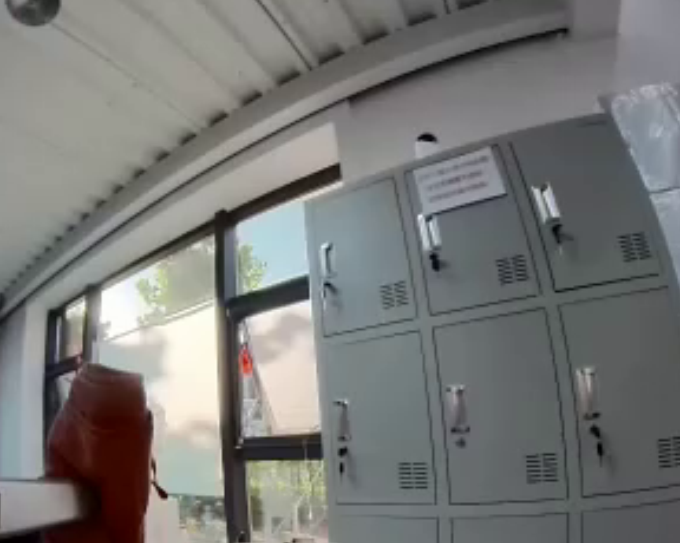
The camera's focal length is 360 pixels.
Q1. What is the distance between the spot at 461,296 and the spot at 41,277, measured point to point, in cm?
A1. 344.6

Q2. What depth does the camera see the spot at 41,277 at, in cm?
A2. 262.0

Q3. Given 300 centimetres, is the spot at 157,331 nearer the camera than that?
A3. yes

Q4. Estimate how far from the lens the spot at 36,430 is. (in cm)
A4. 237.9

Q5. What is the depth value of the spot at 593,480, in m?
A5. 0.593

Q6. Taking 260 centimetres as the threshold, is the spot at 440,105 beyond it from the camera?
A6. no

